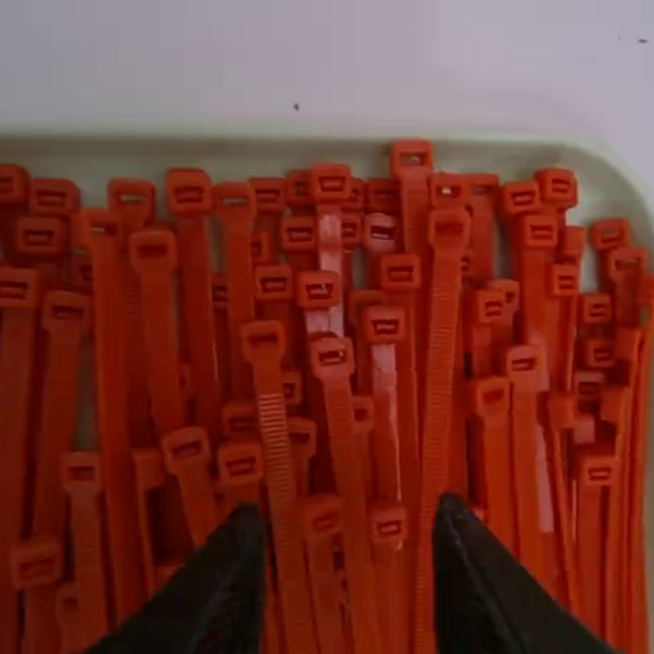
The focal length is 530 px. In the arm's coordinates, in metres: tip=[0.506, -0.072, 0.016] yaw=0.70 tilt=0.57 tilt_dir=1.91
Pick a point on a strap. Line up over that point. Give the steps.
Strap: pixel (331, 357)
Spot straight below the gripper: (328, 497)
Offset right in the image ≈ 0.000 m
Offset up in the image ≈ 0.030 m
Image right, in the arm's axes = (cos(yaw), sin(yaw)) = (cos(0.70), sin(0.70)) = (0.765, 0.644)
Image up, in the arm's axes = (-sin(yaw), cos(yaw)) = (-0.644, 0.765)
Move = offset right × image right + offset up × image up = 0.000 × (0.765, 0.644) + 0.030 × (-0.644, 0.765) = (-0.019, 0.023) m
New position = tip + move = (0.506, -0.072) + (-0.019, 0.023) = (0.487, -0.049) m
Distance to move = √((-0.019)² + 0.023²) = 0.030 m
Lined up to begin with (within 0.02 m)? 0.030 ≥ 0.02, so no
